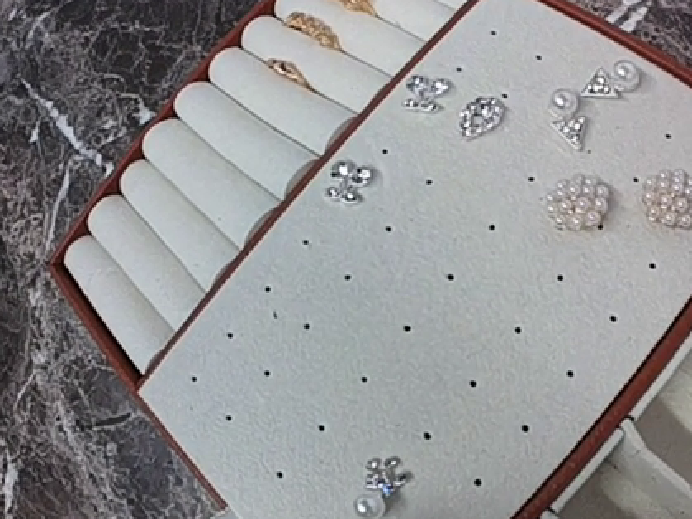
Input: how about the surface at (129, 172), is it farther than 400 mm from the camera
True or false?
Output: False.
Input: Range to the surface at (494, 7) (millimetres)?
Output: 138 mm.
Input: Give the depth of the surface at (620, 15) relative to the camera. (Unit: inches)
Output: 5.9 in.
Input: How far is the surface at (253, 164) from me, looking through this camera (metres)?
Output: 0.149 m.
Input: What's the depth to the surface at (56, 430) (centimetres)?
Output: 17.7 cm.
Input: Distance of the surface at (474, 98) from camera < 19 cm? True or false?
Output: True.
